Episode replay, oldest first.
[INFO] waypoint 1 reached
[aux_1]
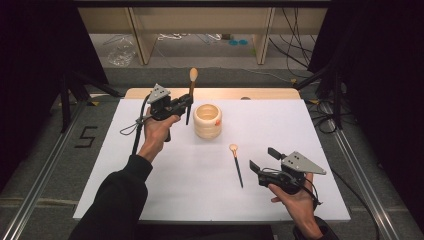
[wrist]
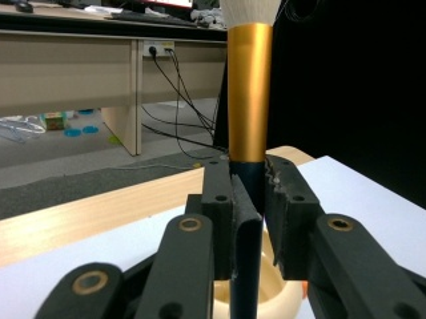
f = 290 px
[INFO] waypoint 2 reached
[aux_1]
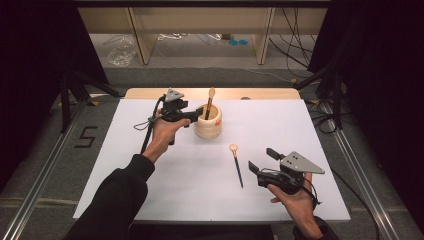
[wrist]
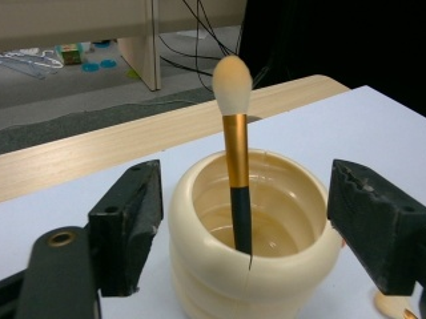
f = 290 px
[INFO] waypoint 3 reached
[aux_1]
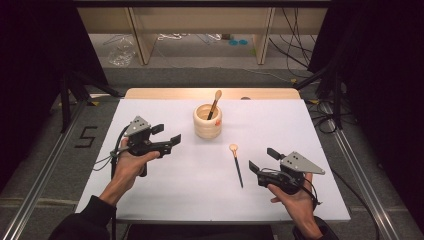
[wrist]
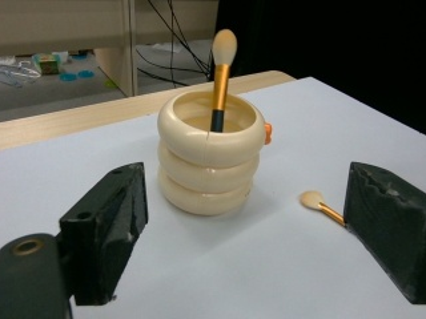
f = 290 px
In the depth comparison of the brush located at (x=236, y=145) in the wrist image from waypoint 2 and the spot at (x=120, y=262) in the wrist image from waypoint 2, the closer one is the spot at (x=120, y=262) in the wrist image from waypoint 2.
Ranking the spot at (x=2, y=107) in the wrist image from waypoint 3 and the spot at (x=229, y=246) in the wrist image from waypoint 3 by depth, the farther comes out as the spot at (x=2, y=107) in the wrist image from waypoint 3.
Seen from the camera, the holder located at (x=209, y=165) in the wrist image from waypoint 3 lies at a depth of 25cm.
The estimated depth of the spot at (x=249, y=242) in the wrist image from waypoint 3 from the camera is 28cm.
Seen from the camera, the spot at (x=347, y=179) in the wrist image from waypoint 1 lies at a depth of 52cm.
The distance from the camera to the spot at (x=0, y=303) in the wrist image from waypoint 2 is 6cm.
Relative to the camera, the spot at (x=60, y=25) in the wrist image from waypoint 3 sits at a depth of 139cm.
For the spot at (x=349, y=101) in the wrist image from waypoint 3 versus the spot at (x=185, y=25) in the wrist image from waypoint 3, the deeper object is the spot at (x=185, y=25) in the wrist image from waypoint 3.
